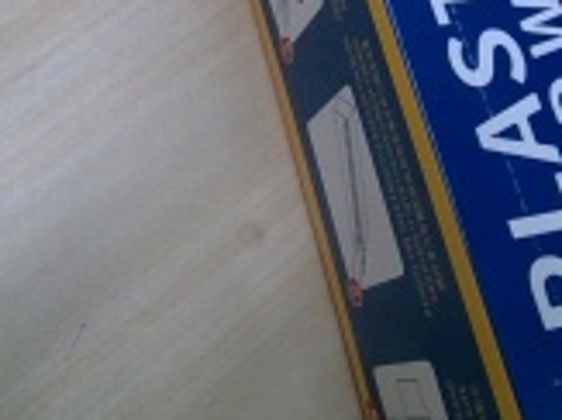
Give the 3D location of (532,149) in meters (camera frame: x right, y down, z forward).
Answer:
(0.040, -0.010, 0.129)

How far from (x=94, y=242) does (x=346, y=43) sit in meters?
0.064

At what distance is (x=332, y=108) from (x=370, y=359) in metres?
0.050

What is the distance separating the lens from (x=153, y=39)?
170mm

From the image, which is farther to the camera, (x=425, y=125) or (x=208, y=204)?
(x=208, y=204)

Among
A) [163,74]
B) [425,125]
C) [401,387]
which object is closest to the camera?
[425,125]

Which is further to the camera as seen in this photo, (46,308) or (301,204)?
(301,204)

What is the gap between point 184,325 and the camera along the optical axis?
0.156m

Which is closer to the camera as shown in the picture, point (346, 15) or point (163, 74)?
point (346, 15)

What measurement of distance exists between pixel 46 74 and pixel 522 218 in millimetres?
99

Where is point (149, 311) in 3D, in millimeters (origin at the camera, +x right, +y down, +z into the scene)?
(-27, 21, 154)

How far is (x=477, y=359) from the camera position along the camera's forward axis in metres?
0.120

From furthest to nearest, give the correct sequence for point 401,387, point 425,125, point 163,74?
point 163,74 > point 401,387 > point 425,125

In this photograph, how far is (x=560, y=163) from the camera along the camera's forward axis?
130 millimetres

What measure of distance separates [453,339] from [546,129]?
1.48 inches

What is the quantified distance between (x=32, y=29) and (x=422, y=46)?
3.40 inches

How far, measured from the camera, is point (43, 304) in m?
0.146

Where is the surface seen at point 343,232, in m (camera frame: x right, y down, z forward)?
(0.012, 0.004, 0.157)

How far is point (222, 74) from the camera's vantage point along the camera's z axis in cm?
17.4

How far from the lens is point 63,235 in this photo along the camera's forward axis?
0.495ft

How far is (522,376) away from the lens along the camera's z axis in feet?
0.389

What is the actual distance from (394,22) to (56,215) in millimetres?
77

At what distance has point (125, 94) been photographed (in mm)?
164
